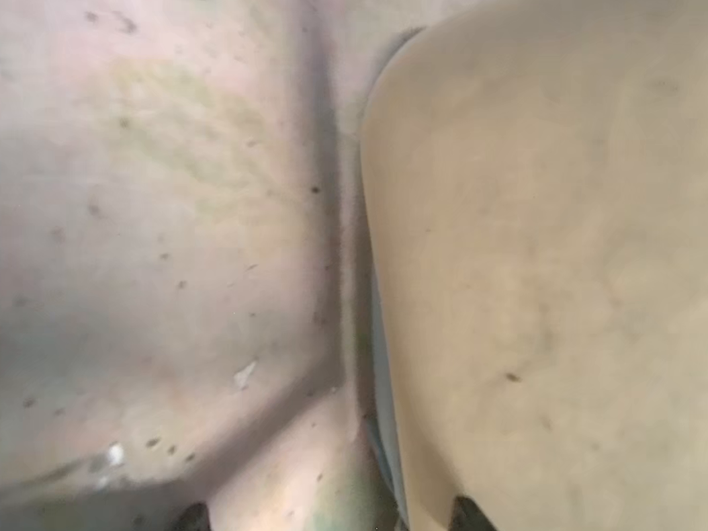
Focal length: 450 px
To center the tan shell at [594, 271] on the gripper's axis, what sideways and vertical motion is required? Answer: right: 4.6 centimetres / up: 4.9 centimetres
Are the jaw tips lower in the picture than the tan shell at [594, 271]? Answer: yes
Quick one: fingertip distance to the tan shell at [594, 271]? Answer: 6.8 centimetres
